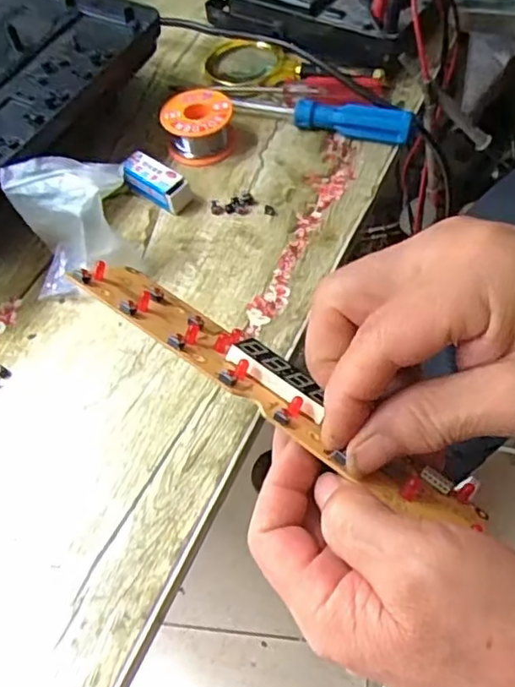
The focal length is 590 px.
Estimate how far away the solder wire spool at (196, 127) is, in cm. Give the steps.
Edges: (196, 88), (196, 166)
Real size ≈ 6.1 cm
Apparent size = 166 - 88 = 78 px
Depth = focal length · real size / apparent size = 590 · 6.1 / 78 = 46.1 cm
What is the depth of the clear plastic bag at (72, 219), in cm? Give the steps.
Edges: (36, 157), (76, 294)
Real size ≈ 9.3 cm
Apparent size = √((76 - 36)² + (294 - 157)²) = 143 px
Depth = focal length · real size / apparent size = 590 · 9.3 / 143 = 38.4 cm
